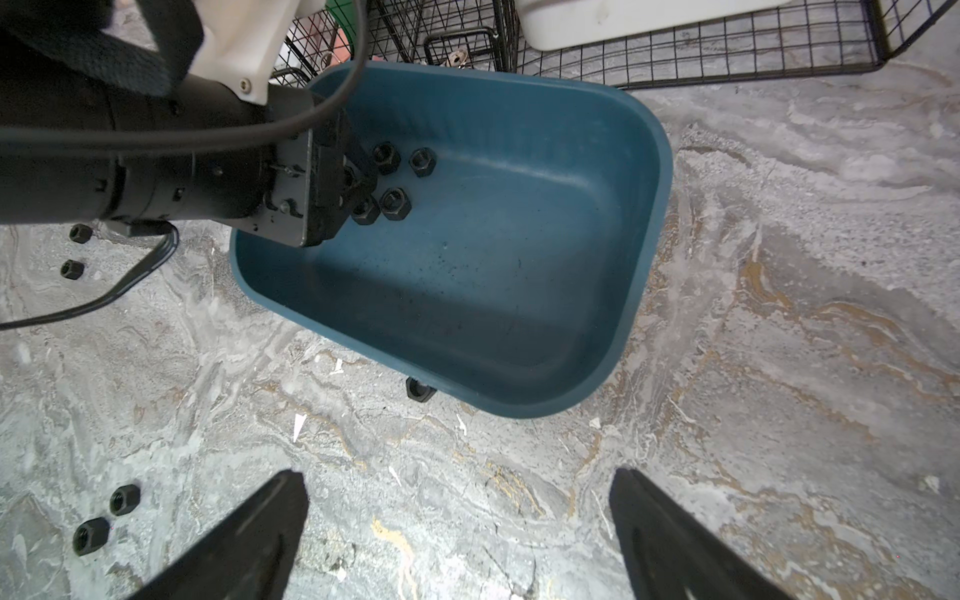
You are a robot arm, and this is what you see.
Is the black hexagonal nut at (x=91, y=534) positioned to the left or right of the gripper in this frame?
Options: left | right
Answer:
left
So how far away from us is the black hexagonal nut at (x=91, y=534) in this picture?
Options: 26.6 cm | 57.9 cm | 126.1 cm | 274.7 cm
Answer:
26.6 cm
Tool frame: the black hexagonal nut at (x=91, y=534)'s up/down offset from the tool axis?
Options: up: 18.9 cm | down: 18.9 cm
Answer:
down: 18.9 cm
